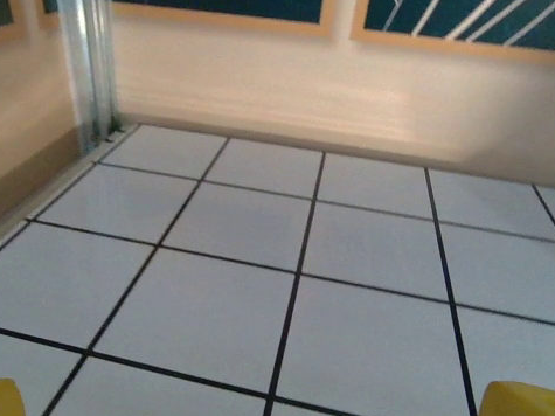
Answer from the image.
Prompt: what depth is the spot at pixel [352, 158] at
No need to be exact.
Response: Approximately 19 inches

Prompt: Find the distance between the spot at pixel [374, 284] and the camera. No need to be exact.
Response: Approximately 12 inches

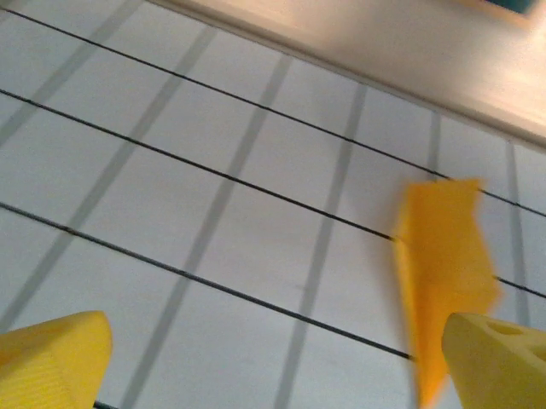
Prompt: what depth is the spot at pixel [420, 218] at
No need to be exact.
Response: Approximately 12 inches

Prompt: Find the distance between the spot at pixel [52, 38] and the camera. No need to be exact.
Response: Approximately 14 inches

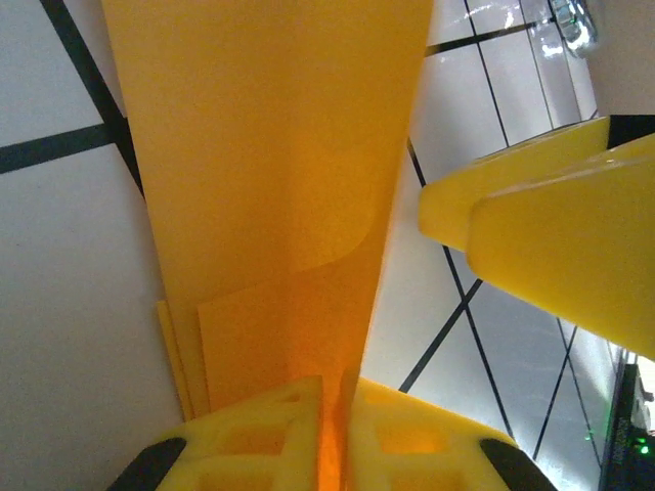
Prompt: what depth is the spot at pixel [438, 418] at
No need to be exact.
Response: Approximately 3 inches

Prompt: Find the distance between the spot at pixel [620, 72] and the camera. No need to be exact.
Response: Approximately 17 inches

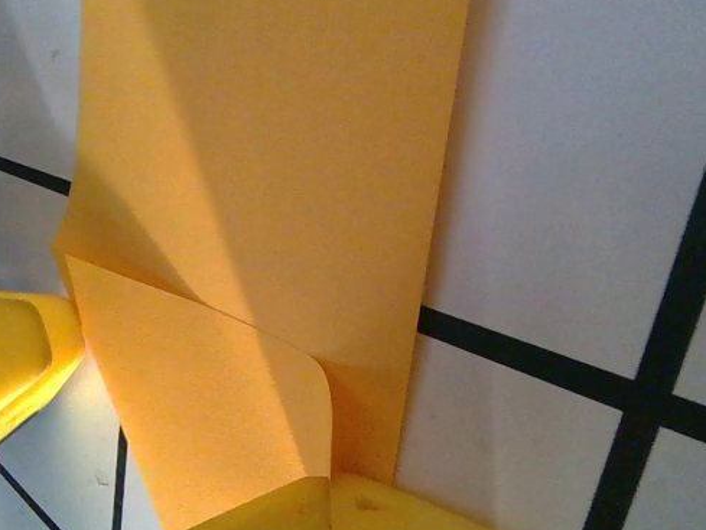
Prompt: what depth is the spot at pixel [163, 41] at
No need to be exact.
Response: Approximately 4 inches

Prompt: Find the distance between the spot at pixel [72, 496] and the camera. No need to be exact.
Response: Approximately 6 inches

